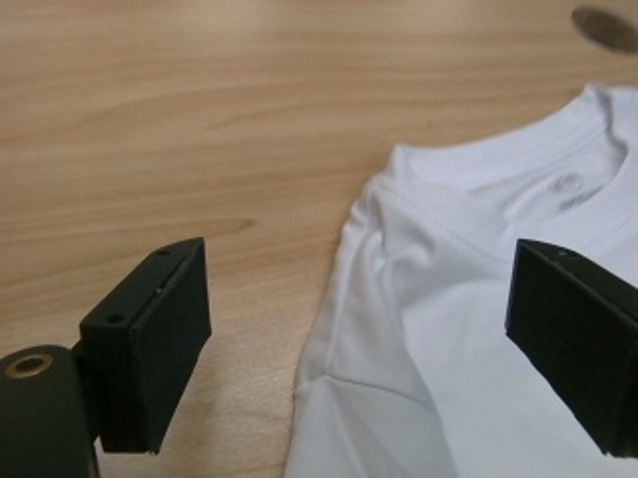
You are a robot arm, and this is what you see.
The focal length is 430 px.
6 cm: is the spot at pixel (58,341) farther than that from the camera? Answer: Yes
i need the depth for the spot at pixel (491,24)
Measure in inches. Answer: Around 9.7 in
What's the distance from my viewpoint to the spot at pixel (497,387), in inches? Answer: Around 5.2 in
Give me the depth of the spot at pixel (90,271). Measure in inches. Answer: Around 5.2 in
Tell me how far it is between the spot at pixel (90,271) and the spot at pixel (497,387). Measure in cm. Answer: Around 13.0 cm
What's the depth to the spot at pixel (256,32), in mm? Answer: Around 208 mm
